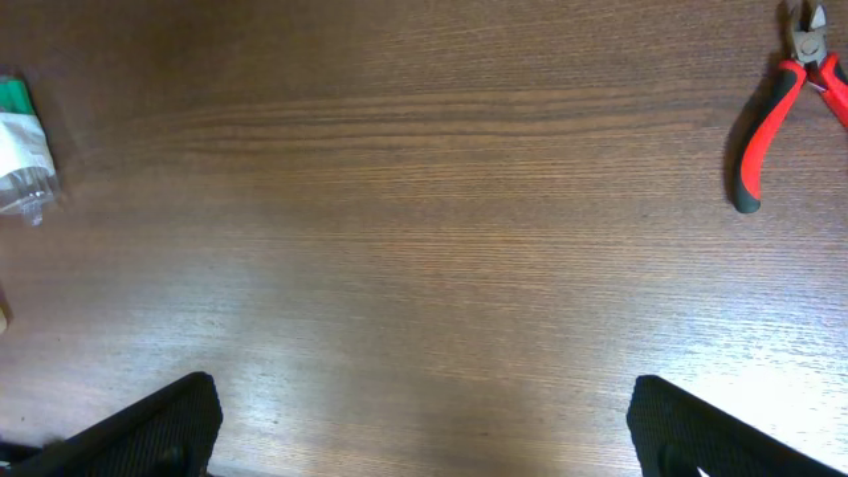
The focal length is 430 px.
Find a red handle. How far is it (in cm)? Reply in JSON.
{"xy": [793, 73], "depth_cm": 23.0}
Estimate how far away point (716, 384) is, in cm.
28.3
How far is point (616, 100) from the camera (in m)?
0.265
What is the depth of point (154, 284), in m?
0.398
